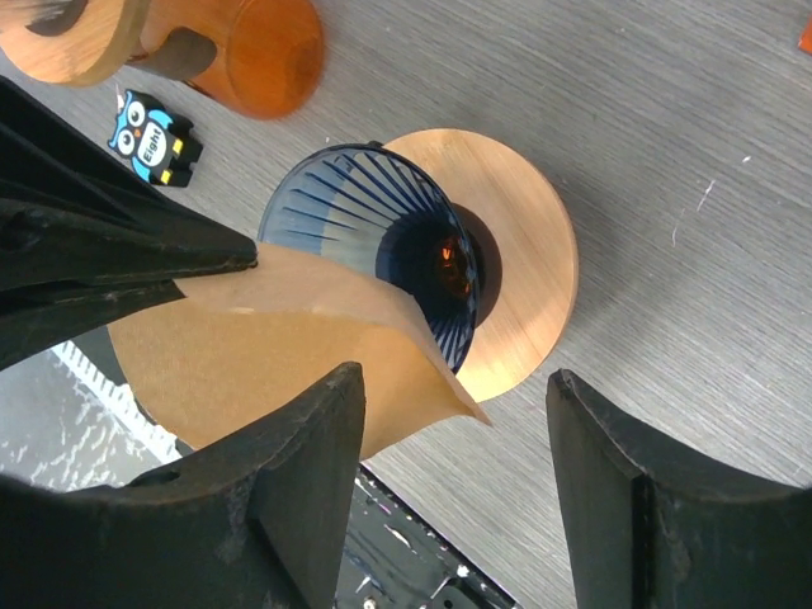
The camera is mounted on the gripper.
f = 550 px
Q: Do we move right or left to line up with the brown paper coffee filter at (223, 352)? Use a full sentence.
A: Measured against the claw, the brown paper coffee filter at (223, 352) lies left.
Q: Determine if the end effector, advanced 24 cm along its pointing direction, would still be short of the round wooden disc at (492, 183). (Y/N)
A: N
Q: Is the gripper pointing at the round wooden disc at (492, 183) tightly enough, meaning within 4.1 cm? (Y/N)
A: Y
